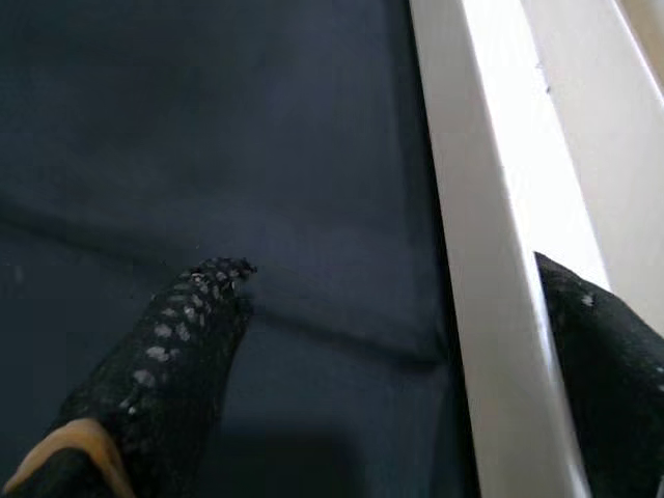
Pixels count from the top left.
1. Depth estimate for the spot at pixel (x=366, y=248), please. Tell me briefly.
Depth: 0.13 metres.
2. depth from camera for the spot at pixel (x=374, y=468)
Tell me briefly.
Around 0.10 metres.
3. The spot at pixel (x=385, y=232) is less than 0.23 metres from camera, true? True or false?
true
4. What's the distance to the spot at pixel (x=366, y=306) from the camera position? Tell me briefly.
The spot at pixel (x=366, y=306) sits about 0.12 metres away.
5. In this image, is the spot at pixel (x=507, y=187) over 0.04 metres away from the camera? True or false?
true
6. Am I right that the spot at pixel (x=355, y=178) is closer to the camera than the spot at pixel (x=230, y=266), or not? True or false?
false
7. Next, the distance between the spot at pixel (x=385, y=232) and the spot at pixel (x=355, y=178). Tell me briefly.
Best guess: 0.02 metres.
8. How far off is the spot at pixel (x=507, y=187) from the spot at pixel (x=366, y=248)? Tell me briefly.
Around 0.06 metres, point to point.
